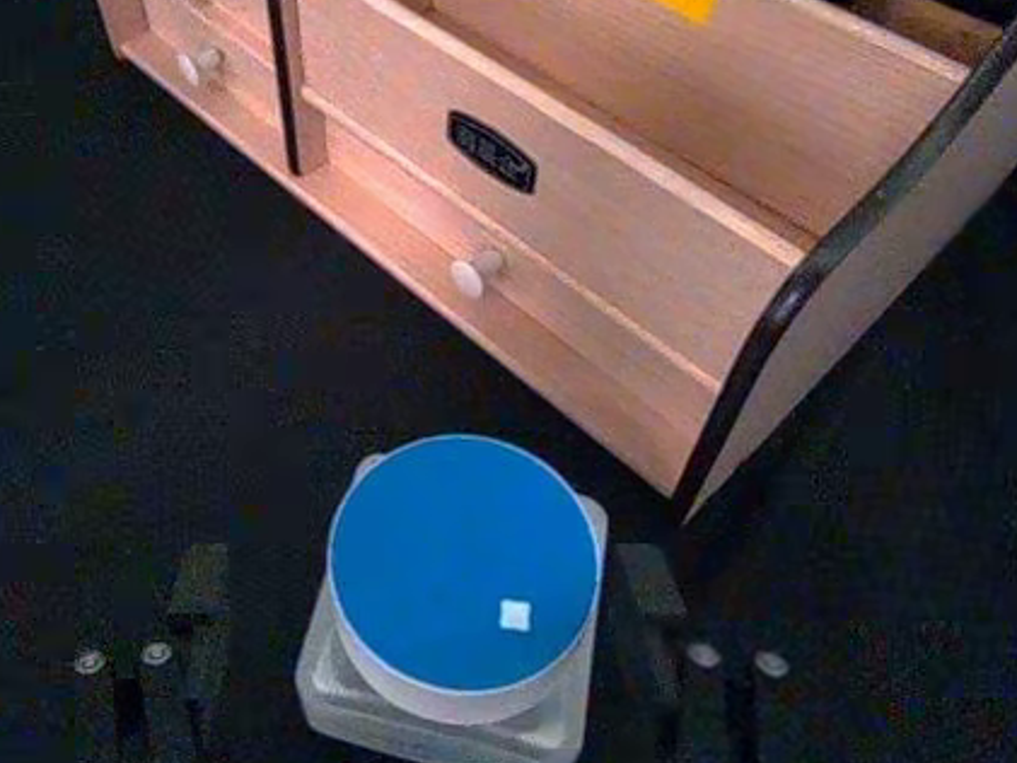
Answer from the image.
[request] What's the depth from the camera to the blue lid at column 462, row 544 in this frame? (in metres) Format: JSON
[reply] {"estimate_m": 0.178}
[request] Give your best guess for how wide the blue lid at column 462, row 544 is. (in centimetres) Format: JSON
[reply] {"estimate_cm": 4.9}
